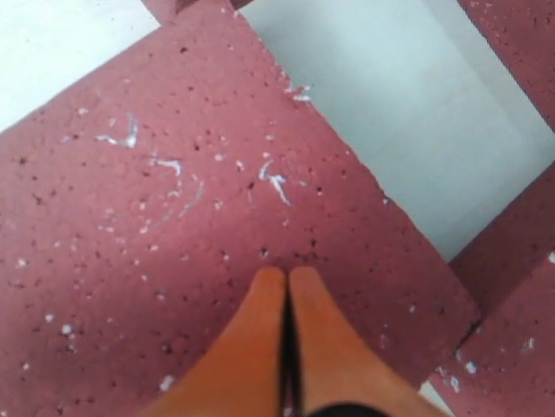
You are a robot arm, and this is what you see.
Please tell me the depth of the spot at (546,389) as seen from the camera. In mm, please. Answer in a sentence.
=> Relative to the camera, the spot at (546,389) sits at a depth of 139 millimeters.
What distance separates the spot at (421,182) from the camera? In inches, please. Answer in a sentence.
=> Along the camera's viewing axis, the spot at (421,182) is 7.5 inches out.
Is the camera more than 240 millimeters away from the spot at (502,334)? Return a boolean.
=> false
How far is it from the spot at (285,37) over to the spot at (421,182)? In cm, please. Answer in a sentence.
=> distance from the spot at (285,37) to the spot at (421,182) is roughly 7.7 centimeters
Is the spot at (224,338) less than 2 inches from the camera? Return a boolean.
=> false
